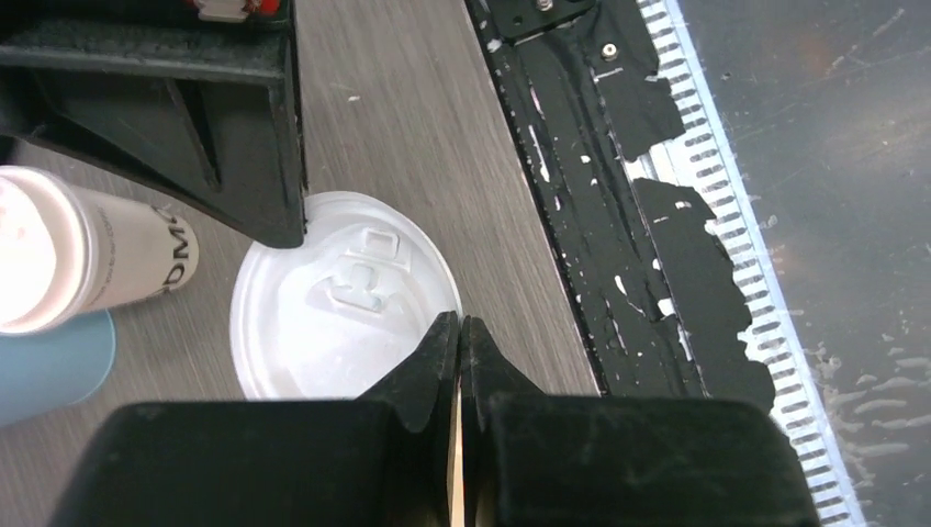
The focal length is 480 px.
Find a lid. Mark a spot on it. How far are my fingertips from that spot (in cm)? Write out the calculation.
Where the fingertips would meet: at (457, 323), depth ~ 14.9 cm
Lid: at (340, 299), depth ~ 17.1 cm
Forward = object depth - fingertip depth = 17.1 - 14.9 = 2.2 cm
Right of the fingertips ~ -4.2 cm
Down from the fingertips ~ -0.6 cm
Straight-line distance = sqrt(forward**2 + right**2 + down**2) = sqrt(2.2**2 + (-4.2)**2 + (-0.6)**2) = 4.8 cm
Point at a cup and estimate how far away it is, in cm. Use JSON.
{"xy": [98, 251], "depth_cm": 25.3}
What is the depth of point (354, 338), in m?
0.171
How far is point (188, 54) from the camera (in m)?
0.104
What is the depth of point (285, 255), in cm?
17.3
